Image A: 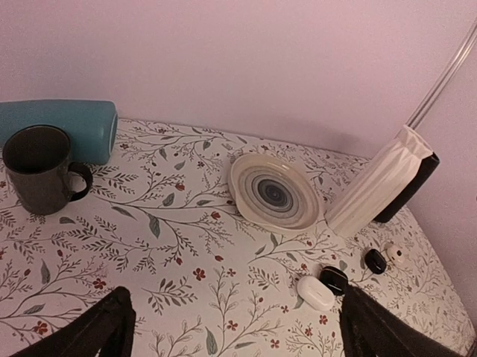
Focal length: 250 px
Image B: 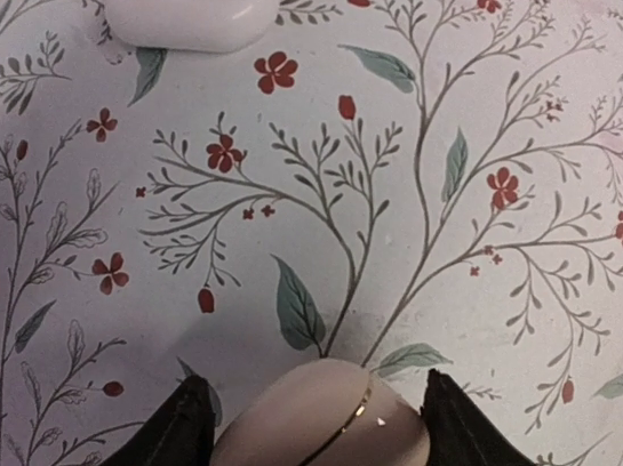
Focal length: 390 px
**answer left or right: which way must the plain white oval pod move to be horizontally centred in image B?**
Right

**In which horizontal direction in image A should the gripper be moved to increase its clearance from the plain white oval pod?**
Left

